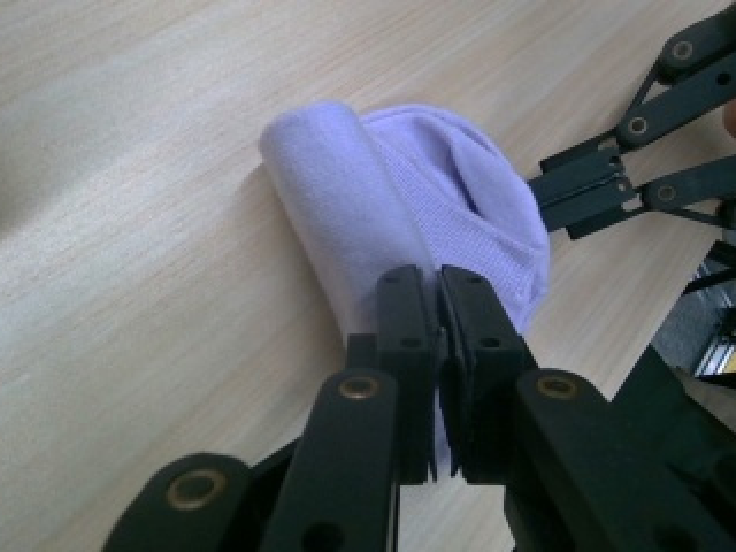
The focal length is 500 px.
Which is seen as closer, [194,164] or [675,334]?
[194,164]

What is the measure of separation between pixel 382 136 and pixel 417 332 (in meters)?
0.086

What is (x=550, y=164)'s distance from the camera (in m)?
0.161

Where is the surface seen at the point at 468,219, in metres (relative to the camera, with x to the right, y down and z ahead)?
(0.026, -0.015, 0.131)

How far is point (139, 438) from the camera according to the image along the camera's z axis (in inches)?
4.74

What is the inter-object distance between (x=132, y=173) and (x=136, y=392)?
54 millimetres

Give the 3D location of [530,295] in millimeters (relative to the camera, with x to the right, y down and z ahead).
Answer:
(44, 5, 135)

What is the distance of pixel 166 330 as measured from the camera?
12.6 centimetres

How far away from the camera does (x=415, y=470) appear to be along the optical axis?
0.075 metres

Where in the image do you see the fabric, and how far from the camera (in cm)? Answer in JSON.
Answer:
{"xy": [399, 217], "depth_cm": 10.6}

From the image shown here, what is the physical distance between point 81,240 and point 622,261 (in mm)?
193

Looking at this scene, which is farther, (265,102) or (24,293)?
(265,102)

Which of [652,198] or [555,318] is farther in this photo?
[555,318]

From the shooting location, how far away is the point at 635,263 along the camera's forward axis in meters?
0.208

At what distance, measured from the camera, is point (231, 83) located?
139 mm

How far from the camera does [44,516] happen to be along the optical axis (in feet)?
0.364

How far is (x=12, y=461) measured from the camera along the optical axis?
109 millimetres

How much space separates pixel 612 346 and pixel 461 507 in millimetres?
90
